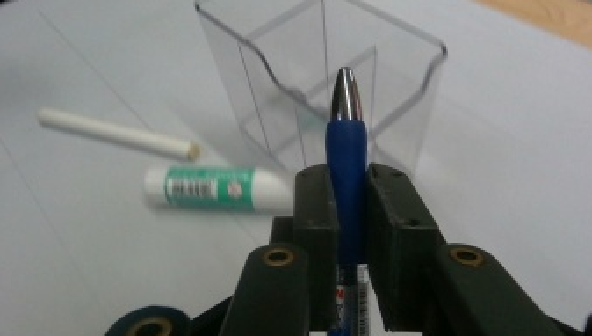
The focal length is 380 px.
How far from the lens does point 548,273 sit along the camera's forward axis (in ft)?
0.672

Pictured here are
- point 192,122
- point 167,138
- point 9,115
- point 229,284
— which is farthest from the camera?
point 9,115

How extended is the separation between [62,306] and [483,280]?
0.245m

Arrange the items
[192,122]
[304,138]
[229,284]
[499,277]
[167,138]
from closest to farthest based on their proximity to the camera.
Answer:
1. [499,277]
2. [304,138]
3. [229,284]
4. [167,138]
5. [192,122]

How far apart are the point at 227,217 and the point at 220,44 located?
0.348 feet

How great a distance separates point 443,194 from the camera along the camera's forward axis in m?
0.241

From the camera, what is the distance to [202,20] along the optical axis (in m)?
0.215

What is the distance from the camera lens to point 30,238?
25.8cm

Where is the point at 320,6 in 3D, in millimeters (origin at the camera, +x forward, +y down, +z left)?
(218, -92, -14)

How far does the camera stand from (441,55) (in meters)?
0.169

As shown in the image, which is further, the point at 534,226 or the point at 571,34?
the point at 571,34

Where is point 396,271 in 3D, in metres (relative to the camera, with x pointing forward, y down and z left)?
(0.071, 0.020, -0.019)

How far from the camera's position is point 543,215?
0.737ft

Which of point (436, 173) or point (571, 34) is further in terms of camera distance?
point (571, 34)

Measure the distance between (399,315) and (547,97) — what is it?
279 millimetres

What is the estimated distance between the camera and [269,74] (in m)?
0.189

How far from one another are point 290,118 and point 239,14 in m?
0.079

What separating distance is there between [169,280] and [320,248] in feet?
0.606

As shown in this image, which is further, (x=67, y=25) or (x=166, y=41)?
(x=67, y=25)

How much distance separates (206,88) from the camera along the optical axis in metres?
0.327

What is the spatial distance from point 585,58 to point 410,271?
32.8 cm

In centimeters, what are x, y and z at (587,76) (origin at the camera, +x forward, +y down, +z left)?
(28.6, -7.1, -22.7)

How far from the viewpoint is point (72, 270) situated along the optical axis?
0.790 ft
